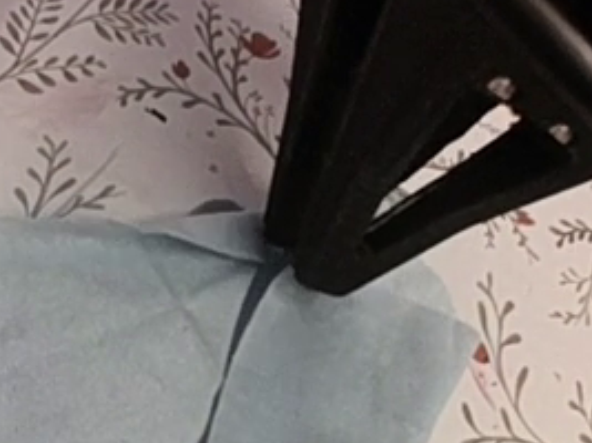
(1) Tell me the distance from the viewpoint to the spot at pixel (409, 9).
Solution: 12.5cm.
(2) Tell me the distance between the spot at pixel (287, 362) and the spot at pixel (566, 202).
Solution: 14.0cm.
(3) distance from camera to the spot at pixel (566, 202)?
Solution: 25.7cm.
